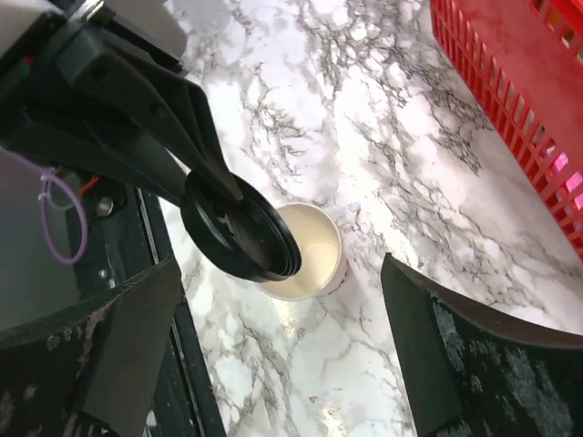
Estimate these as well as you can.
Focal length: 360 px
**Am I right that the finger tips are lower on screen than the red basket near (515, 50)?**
Yes.

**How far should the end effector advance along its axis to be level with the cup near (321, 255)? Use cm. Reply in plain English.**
Looking down the gripper's axis, the fingertips are behind the cup near (321, 255) by 15.7 cm.

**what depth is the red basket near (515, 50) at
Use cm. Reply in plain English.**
The scene depth at the red basket near (515, 50) is 26.7 cm.

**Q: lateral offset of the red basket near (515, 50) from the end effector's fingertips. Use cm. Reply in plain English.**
The lateral move that lines the hand up with the red basket near (515, 50) is 17.5 cm right.

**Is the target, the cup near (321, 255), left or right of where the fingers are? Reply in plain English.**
Relative to the gripper, the cup near (321, 255) is on the right.

